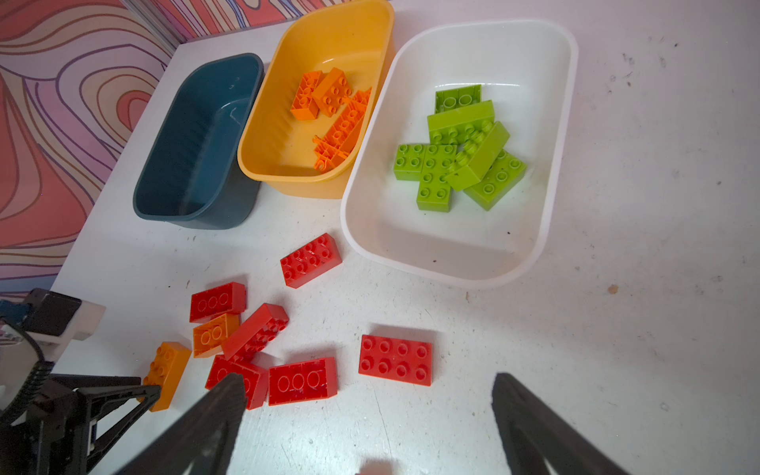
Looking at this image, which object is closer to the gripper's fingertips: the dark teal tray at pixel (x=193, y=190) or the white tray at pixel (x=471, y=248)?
The white tray.
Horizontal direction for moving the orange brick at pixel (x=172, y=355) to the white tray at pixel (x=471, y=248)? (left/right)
Right.
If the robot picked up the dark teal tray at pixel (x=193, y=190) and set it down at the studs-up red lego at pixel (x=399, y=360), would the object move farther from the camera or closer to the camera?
Closer.
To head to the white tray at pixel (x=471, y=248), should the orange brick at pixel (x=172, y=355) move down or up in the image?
Up.
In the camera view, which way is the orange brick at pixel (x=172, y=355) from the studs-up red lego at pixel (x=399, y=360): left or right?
Left.
